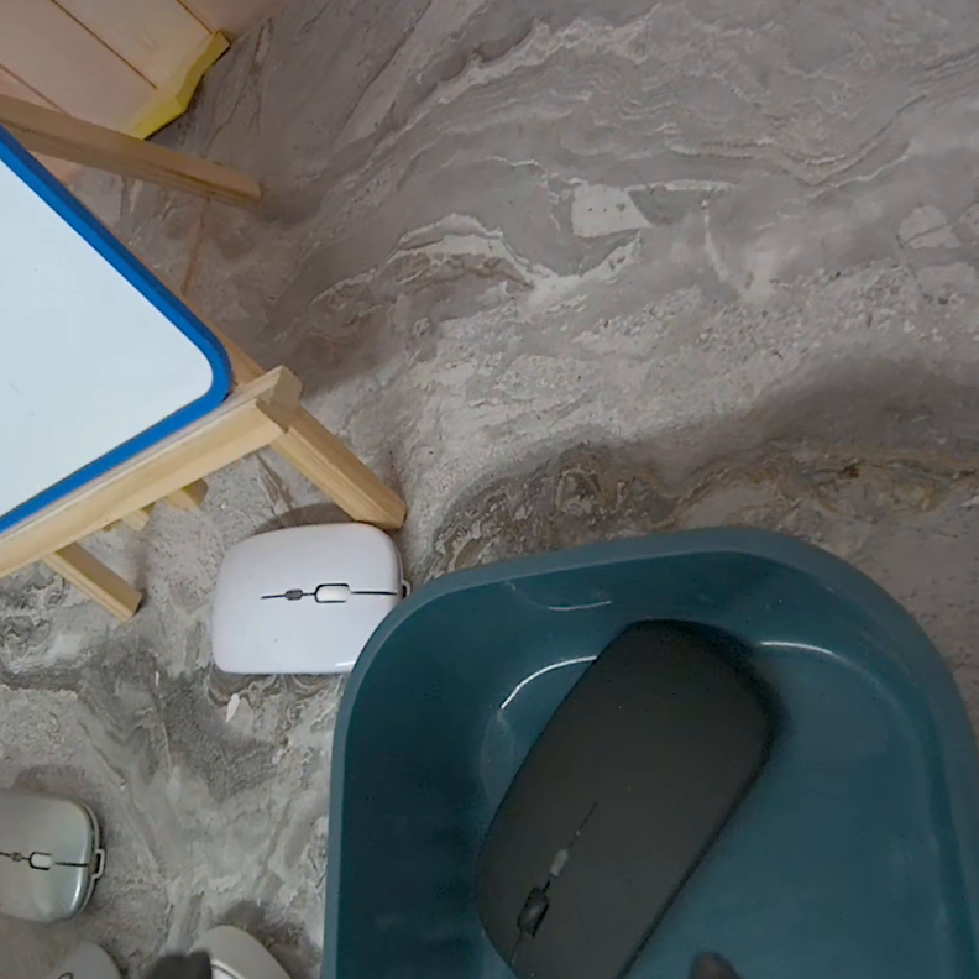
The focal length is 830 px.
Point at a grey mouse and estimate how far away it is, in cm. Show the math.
Position in the image: (645, 758)
Opposite edges: (509, 964), (721, 646)
Apparent size = √((721 - 509)² + (964 - 646)²) = 382 px
Real size ≈ 11.0 cm
Depth = focal length · real size / apparent size = 830 · 11.0 / 382 = 23.9 cm
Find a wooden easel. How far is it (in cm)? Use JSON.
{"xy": [266, 418], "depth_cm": 27.8}
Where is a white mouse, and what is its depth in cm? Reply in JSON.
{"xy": [43, 860], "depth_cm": 42.8}
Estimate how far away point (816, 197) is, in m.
0.265
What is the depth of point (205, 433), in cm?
29.5
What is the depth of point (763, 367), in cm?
26.5
